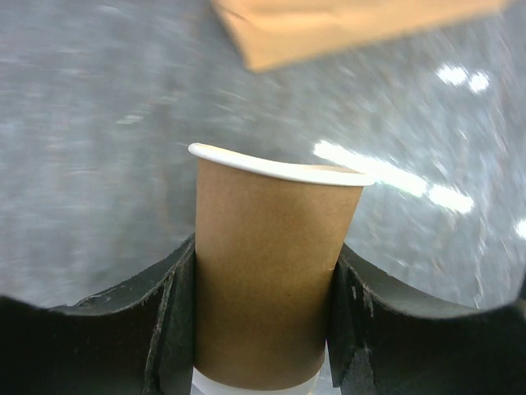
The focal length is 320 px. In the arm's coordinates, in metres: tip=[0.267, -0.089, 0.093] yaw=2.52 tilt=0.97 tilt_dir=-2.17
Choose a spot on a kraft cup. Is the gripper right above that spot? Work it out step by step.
Kraft cup: at (273, 220)
Where the gripper would land: (264, 238)
Gap right in the image ≈ 0.005 m
Gap up in the image ≈ 0.007 m
Image right, in the arm's axes = (cos(yaw), sin(yaw)) = (cos(2.52), sin(2.52)) = (-0.813, 0.582)
Image up, in the arm's axes = (-sin(yaw), cos(yaw)) = (-0.582, -0.813)
Move = gap right × image right + gap up × image up = 0.005 × (-0.813, 0.582) + 0.007 × (-0.582, -0.813) = (-0.008, -0.003) m
Target = tip + move = (0.267, -0.089) + (-0.008, -0.003) = (0.259, -0.092) m
Distance to move = √((-0.008)² + (-0.003)²) = 0.009 m
Lined up (within 0.02 m)? 0.009 < 0.02, so yes
